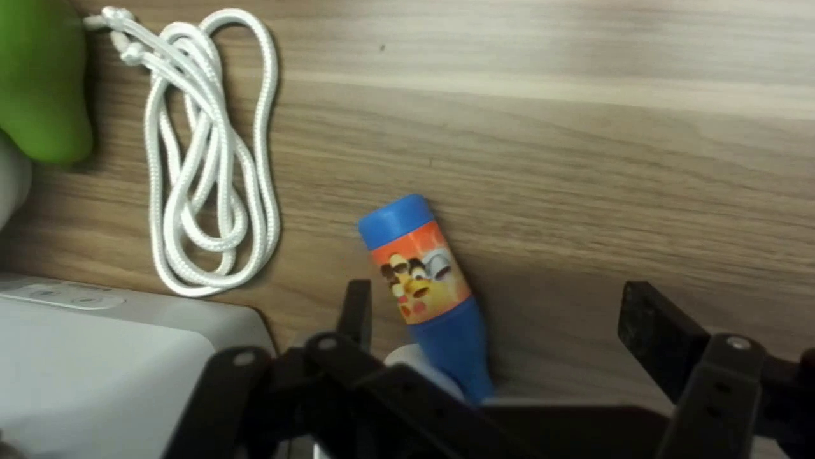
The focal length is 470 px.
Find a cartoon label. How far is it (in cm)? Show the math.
Location: (414, 260)
Edge pixels: (403, 237), (441, 314)
Apparent size = sqrt((441 - 403)**2 + (314 - 237)**2) = 86 px
Physical size ~ 3.8 cm
Depth = focal length * physical size / apparent size = 470 * 3.8 / 86 = 20.8 cm
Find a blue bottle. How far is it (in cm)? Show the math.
Location: (400, 231)
Edge pixels: (404, 318), (468, 286)
Apparent size = sqrt((468 - 404)**2 + (318 - 286)**2) = 72 px
Physical size ~ 3.2 cm
Depth = focal length * physical size / apparent size = 470 * 3.2 / 72 = 20.9 cm
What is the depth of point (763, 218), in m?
0.192
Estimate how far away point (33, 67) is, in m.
0.213
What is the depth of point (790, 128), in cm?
18.4
